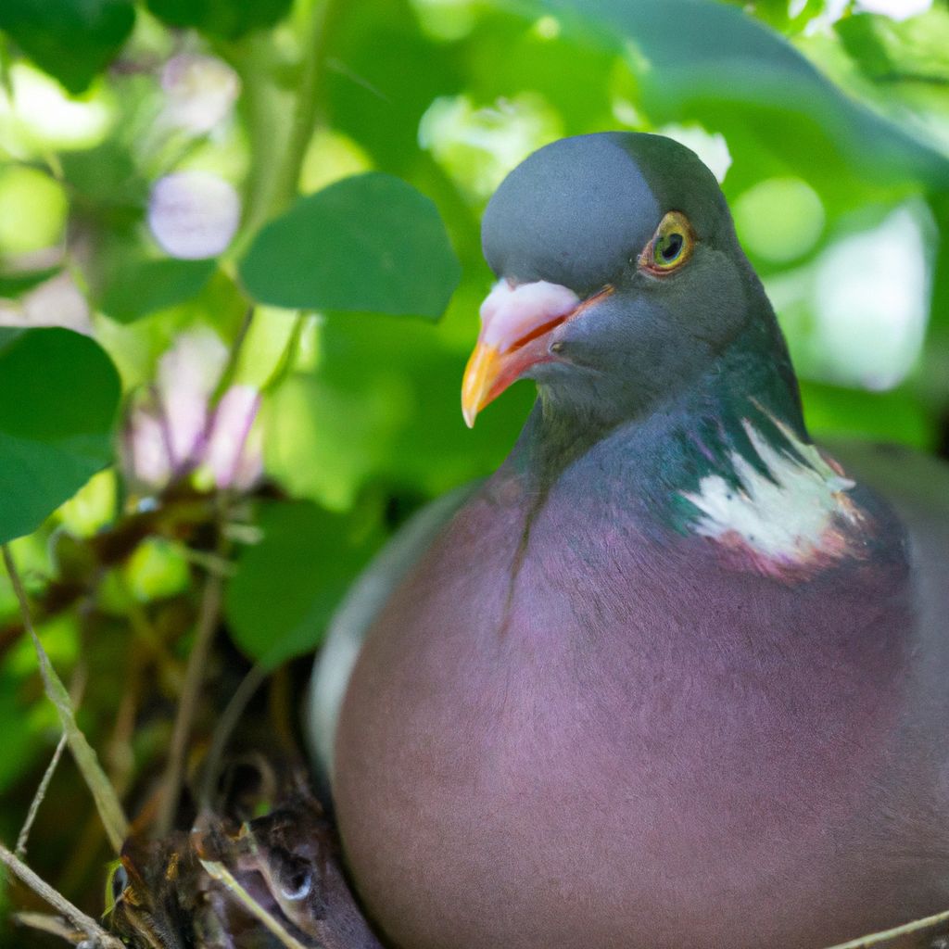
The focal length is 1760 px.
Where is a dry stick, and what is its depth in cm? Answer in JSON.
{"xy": [189, 703], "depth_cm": 31.1}
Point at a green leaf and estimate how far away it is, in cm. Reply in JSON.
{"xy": [356, 251], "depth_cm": 24.9}
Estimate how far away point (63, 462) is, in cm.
24.9
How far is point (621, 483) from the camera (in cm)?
24.5
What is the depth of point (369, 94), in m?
0.303
